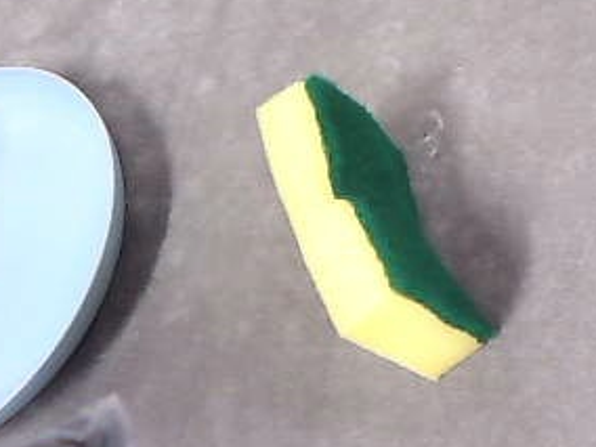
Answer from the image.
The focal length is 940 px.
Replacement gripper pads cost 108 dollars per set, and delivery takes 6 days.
At what distance from the camera does the spot at <372, 229> appear? Round it. Spell it out.
Answer:
thirty-one centimetres
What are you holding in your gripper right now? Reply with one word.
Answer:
Nothing
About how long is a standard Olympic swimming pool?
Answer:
A standard Olympic swimming pool is 50 metres long.
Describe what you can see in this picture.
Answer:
A yellow sponge with a green scouring side lies on a greyish-brown surface, with part of a rounded light blue object at the left edge.
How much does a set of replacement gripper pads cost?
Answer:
108 dollars
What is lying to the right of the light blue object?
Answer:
A yellow and green sponge is lying to the right of it.
